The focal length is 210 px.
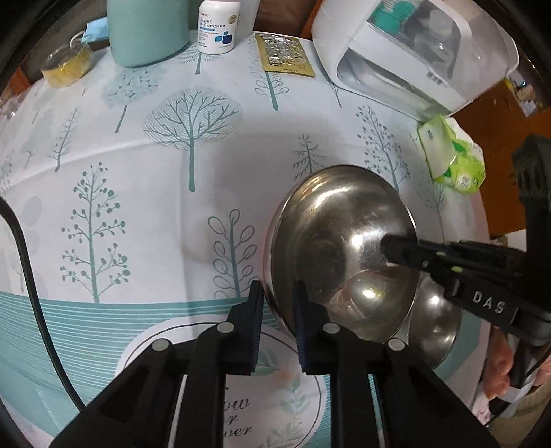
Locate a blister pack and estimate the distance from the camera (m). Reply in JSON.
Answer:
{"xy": [284, 56], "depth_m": 0.229}

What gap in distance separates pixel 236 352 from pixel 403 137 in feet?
1.081

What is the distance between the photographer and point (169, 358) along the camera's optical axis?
58 mm

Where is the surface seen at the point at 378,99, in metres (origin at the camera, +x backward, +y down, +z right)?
(-0.253, -0.188, 0.154)

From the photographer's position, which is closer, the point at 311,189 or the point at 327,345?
the point at 327,345

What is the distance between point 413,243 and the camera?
0.130 m

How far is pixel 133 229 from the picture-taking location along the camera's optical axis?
0.144 metres

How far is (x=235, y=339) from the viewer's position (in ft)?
0.237

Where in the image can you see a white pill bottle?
(218, 26)

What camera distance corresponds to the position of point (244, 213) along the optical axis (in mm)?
171

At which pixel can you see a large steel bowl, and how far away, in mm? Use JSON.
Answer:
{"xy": [330, 241], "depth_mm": 144}

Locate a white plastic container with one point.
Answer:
[414,51]

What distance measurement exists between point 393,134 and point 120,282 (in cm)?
35.5

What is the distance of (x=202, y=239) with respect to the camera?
0.517 ft

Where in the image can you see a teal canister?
[148, 30]

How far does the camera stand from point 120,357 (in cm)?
11.5

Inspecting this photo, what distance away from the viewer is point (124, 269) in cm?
13.5

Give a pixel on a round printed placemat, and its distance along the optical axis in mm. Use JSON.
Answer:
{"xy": [275, 390], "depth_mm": 143}

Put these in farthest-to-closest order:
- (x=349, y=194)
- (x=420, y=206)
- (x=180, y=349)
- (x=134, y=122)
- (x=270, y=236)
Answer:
(x=420, y=206) → (x=134, y=122) → (x=349, y=194) → (x=270, y=236) → (x=180, y=349)

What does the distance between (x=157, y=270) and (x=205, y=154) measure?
4.15 inches

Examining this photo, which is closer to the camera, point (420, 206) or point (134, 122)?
point (134, 122)

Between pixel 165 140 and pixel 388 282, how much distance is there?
221 millimetres

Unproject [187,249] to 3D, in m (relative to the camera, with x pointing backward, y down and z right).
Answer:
(-0.153, 0.019, -0.067)
